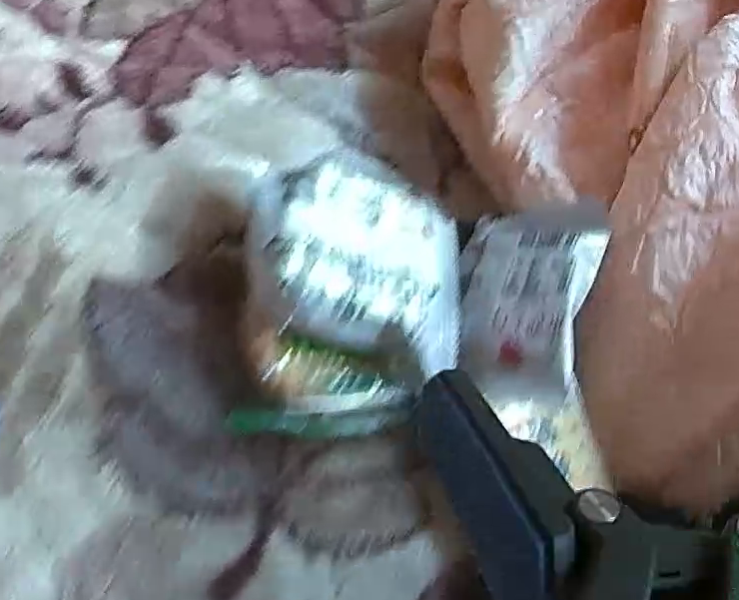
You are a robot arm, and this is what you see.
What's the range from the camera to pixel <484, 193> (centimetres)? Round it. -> It's about 26 cm away.
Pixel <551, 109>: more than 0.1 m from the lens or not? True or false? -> True.
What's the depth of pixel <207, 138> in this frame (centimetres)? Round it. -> I'd estimate 23 cm.
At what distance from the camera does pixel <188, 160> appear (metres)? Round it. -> It's 0.21 m away.
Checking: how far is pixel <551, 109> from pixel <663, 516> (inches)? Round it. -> Somewhere around 6 in.
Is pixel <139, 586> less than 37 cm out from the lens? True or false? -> True.
